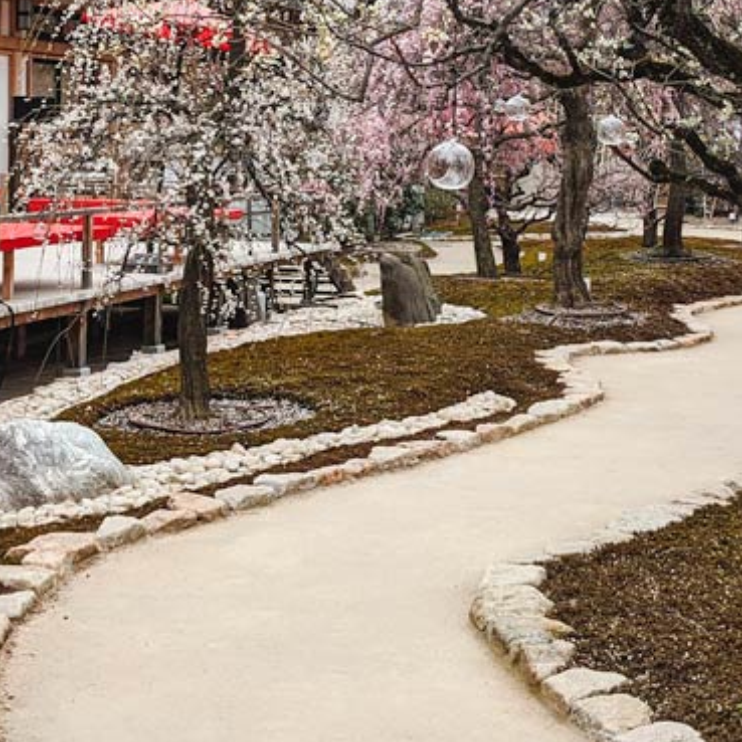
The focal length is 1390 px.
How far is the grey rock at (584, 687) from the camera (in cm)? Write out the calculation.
Endpoints: (549, 697), (618, 673)
Real size ≈ 25.3 cm
Size in pixels = sqrt((618 - 549)^2 + (697 - 673)^2) = 73 px
Depth = focal length * real size / size in pixels = 1390 * 25.3 / 73 = 481.7 cm
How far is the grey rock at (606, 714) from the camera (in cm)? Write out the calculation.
Endpoints: (573, 718), (650, 708)
Real size ≈ 25.4 cm
Size in pixels = sqrt((650 - 573)^2 + (718 - 708)^2) = 78 px
Depth = focal length * real size / size in pixels = 1390 * 25.4 / 78 = 452.6 cm
